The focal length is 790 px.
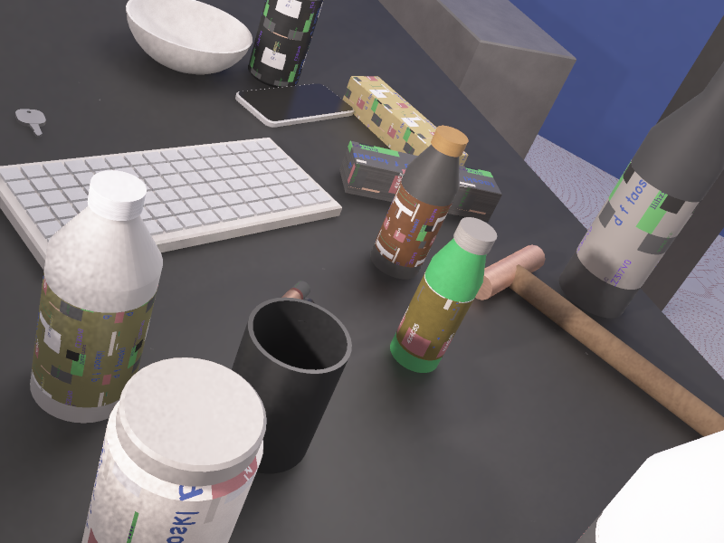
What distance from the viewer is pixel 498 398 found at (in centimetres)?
65.9

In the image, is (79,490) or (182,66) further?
(182,66)

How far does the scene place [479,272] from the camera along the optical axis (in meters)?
0.60

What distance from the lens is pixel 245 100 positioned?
0.91 m

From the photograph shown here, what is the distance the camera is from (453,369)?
670 mm

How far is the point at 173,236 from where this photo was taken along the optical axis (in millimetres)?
661

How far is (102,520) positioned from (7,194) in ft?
1.13

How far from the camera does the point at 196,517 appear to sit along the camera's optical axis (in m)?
0.37

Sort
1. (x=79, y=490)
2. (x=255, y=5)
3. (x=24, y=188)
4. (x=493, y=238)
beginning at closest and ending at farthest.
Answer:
(x=79, y=490), (x=493, y=238), (x=24, y=188), (x=255, y=5)

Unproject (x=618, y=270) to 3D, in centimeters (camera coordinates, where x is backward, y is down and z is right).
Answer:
(-78.2, -0.1, 25.5)

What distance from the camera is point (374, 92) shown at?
0.97 metres

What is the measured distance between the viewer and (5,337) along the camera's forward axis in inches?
21.17

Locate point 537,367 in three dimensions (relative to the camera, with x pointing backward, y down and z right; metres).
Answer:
(-0.711, 0.087, 0.158)

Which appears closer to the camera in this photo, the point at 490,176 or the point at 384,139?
the point at 490,176

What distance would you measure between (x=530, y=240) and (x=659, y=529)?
1.917ft

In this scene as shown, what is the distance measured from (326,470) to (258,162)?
36.8cm

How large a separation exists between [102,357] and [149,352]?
0.10 metres
